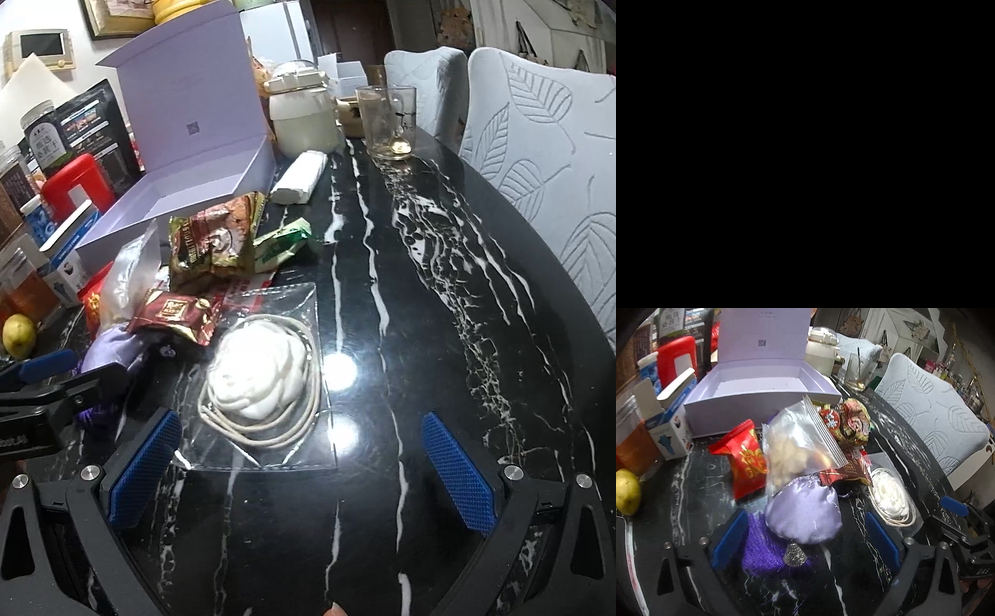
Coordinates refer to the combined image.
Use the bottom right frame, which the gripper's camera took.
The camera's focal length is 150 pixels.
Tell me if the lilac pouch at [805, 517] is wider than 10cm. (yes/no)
No
